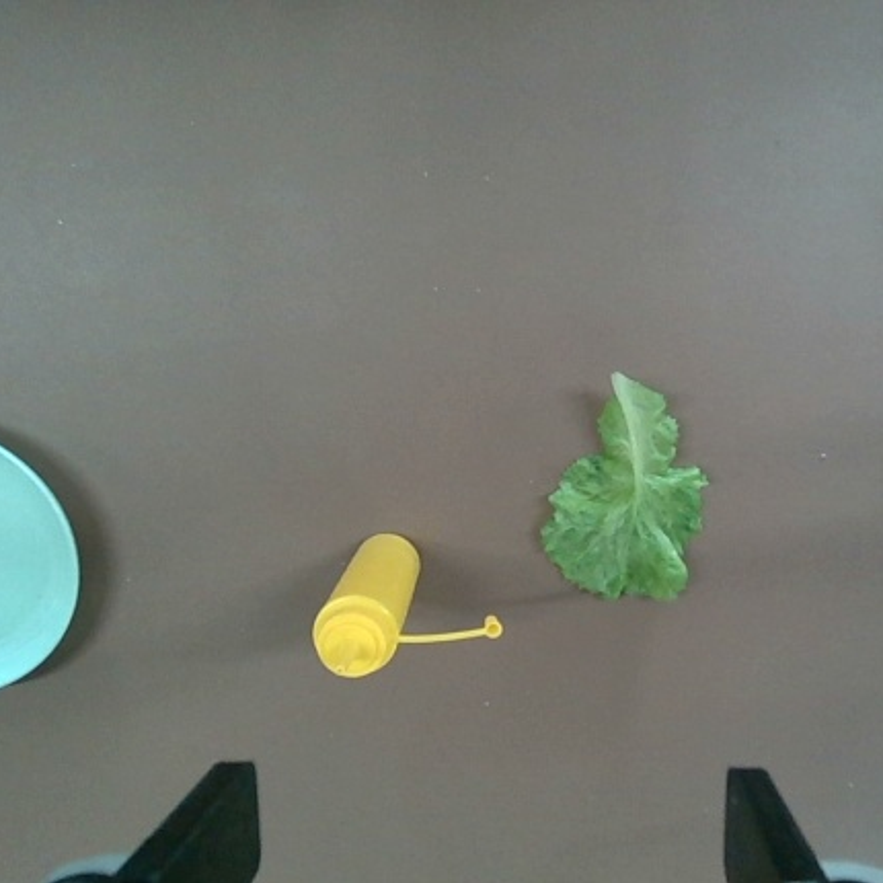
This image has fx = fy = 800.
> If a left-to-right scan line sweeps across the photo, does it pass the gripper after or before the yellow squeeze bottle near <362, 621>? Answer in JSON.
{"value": "after"}
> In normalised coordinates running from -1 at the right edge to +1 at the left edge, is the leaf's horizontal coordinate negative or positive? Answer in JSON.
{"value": "negative"}
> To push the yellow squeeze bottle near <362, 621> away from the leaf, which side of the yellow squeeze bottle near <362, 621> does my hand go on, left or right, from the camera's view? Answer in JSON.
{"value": "right"}
